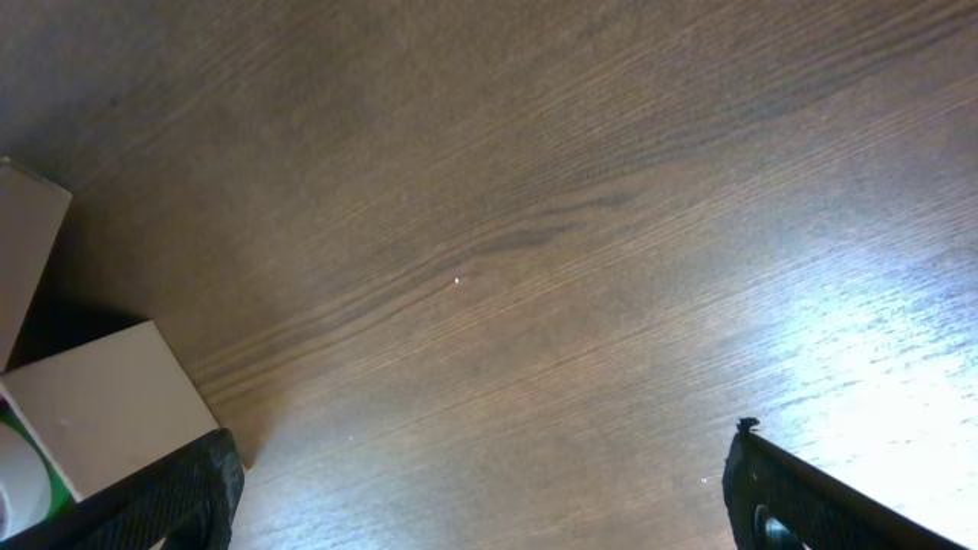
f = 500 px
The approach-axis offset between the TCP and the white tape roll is 7 in.
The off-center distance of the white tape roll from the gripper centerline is 12 in to the left.
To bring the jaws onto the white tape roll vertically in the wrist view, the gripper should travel 8 in down.
